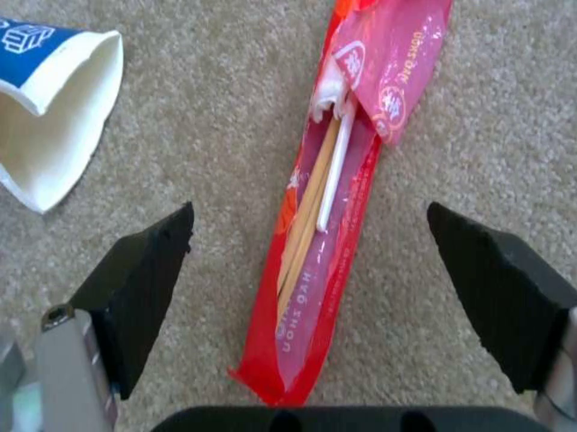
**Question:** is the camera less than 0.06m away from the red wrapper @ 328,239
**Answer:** No.

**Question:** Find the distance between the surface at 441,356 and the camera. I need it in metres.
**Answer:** 0.14m.

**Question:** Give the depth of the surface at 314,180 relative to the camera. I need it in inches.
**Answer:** 6in.

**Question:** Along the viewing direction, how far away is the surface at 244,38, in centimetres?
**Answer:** 20cm.

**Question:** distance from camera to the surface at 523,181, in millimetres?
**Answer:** 156mm.

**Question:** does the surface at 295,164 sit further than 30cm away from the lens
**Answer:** No.

